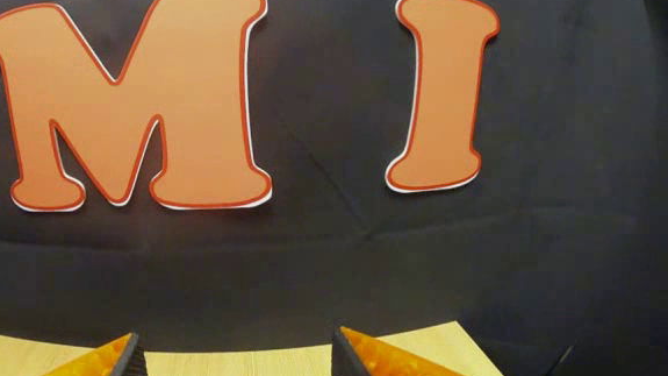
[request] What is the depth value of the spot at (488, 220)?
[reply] About 23.2 in
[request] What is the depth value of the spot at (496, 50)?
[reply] About 17.8 in
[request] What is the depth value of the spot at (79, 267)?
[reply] About 17.4 in
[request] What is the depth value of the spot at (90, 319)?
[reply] About 19.9 in
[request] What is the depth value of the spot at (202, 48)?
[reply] About 13.7 in
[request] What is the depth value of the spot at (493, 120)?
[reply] About 19.6 in
